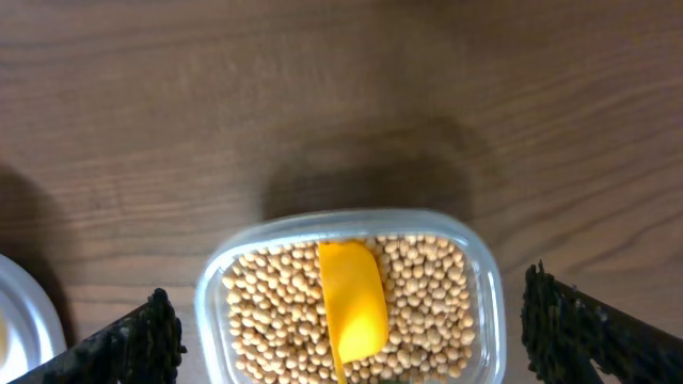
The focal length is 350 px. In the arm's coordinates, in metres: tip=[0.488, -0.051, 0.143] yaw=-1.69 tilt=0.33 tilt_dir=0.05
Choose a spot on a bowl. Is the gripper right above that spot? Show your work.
Bowl: pixel (364, 223)
Going straight down, the gripper lands at: (348, 241)
Error right in the picture ≈ 0.008 m
Error up in the picture ≈ 0.009 m
Picture right, in the arm's axes = (cos(yaw), sin(yaw)) = (cos(-1.69), sin(-1.69)) = (-0.119, -0.993)
Picture up, in the arm's axes = (-sin(yaw), cos(yaw)) = (0.993, -0.119)
Move = error right * picture right + error up * picture up = 0.008 * (-0.119, -0.993) + 0.009 * (0.993, -0.119) = (0.008, -0.009) m
New position = tip + move = (0.488, -0.051) + (0.008, -0.009) = (0.496, -0.060) m
Length of the move = sqrt(0.008^2 + (-0.009)^2) = 0.012 m
Lined up (within 0.02 m)? 0.012 < 0.02, so yes
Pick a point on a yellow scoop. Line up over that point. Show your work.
Yellow scoop: pixel (349, 273)
Going straight down, the gripper lands at: (348, 241)
Error right in the picture ≈ 0.000 m
Error up in the picture ≈ -0.019 m
Picture right, in the arm's axes = (cos(yaw), sin(yaw)) = (cos(-1.69), sin(-1.69)) = (-0.119, -0.993)
Picture up, in the arm's axes = (-sin(yaw), cos(yaw)) = (0.993, -0.119)
Move = error right * picture right + error up * picture up = 0.000 * (-0.119, -0.993) + (-0.019) * (0.993, -0.119) = (-0.019, 0.002) m
New position = tip + move = (0.488, -0.051) + (-0.019, 0.002) = (0.469, -0.049) m
Length of the move = sqrt((-0.019)^2 + 0.002^2) = 0.019 m
Lined up already (within 0.02 m)? 0.019 < 0.02, so yes
